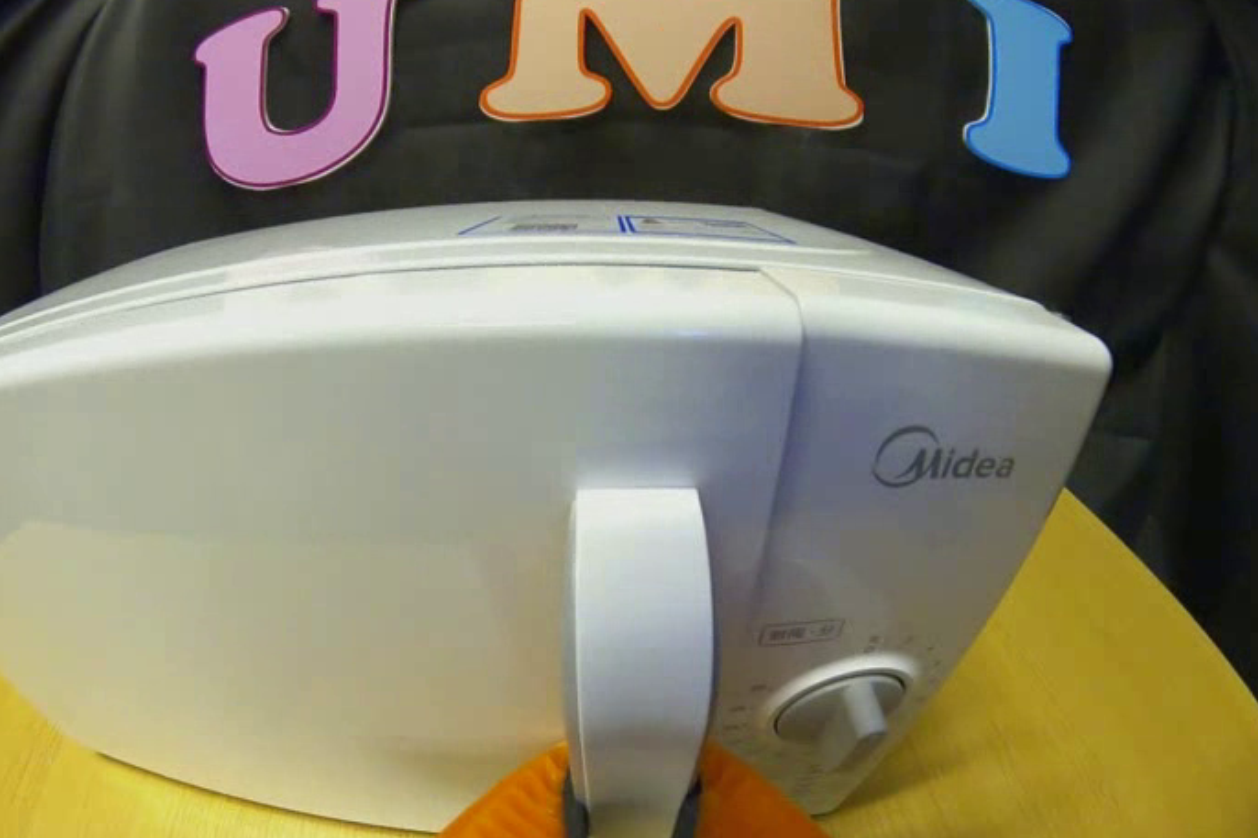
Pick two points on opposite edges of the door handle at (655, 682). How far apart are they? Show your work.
Real size ≈ 2.1 cm
Opposite edges: (565, 682), (714, 682)
Size in the image = 714 - 565 = 149 px
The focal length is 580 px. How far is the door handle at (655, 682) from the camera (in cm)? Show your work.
Depth = focal length * real size / size in the image = 580 * 2.1 / 149 = 8.2 cm
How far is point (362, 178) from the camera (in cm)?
47.1
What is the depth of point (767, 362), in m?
0.07
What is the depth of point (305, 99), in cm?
40.8
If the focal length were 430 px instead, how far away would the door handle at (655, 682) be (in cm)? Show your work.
Depth = focal length * real size / size in the image = 430 * 2.1 / 149 = 6.1 cm
